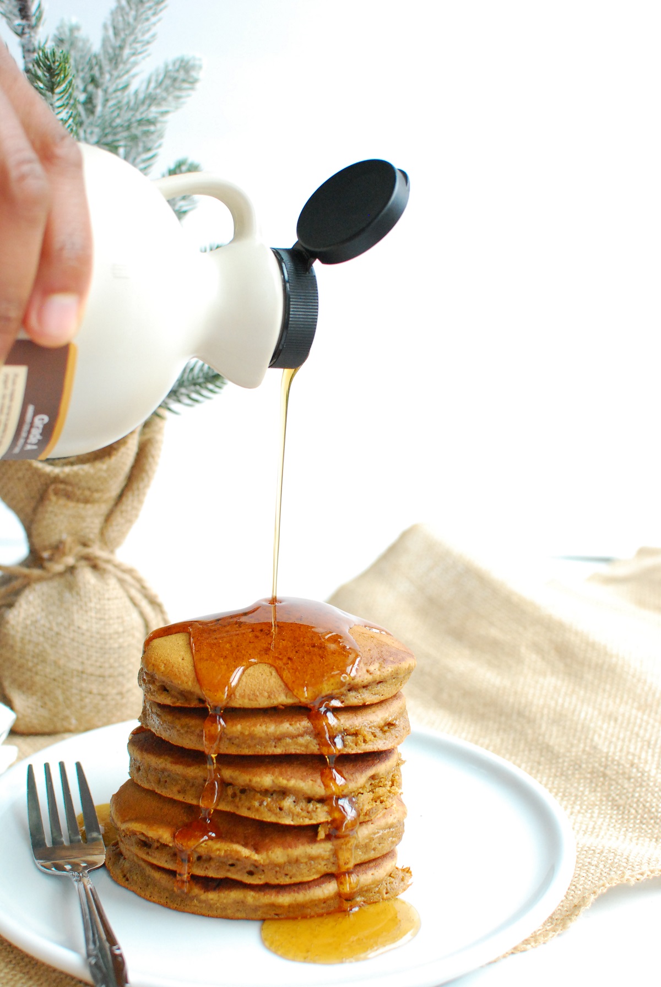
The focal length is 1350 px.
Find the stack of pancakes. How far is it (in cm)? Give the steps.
Location: (264, 788)
Endpoints: (109, 848), (406, 735)
Apparent size = √((406 - 109)² + (848 - 735)²) = 318 px
Real size ≈ 11.0 cm
Distance = focal length × real size / apparent size = 1350 × 11.0 / 318 = 46.7 cm
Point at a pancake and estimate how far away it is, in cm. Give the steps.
Location: (250, 894)
Endpoints: (112, 877), (401, 891)
Apparent size = √((401 - 112)² + (891 - 877)²) = 289 px
Real size ≈ 10.0 cm
Distance = focal length × real size / apparent size = 1350 × 10.0 / 289 = 46.7 cm
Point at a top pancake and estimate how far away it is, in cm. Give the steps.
Location: (265, 679)
Endpoints: (139, 675), (413, 667)
Apparent size = √((413 - 139)² + (675 - 667)²) = 274 px
Real size ≈ 9.7 cm
Distance = focal length × real size / apparent size = 1350 × 9.7 / 274 = 47.8 cm
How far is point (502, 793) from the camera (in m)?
0.544
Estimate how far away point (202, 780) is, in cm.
47.1
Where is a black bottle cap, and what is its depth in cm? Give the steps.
Location: (332, 242)
Endpoints: (269, 364), (382, 161)
Apparent size = √((382 - 269)² + (364 - 161)²) = 232 px
Real size ≈ 7.9 cm
Distance = focal length × real size / apparent size = 1350 × 7.9 / 232 = 46.0 cm
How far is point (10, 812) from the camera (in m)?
0.512
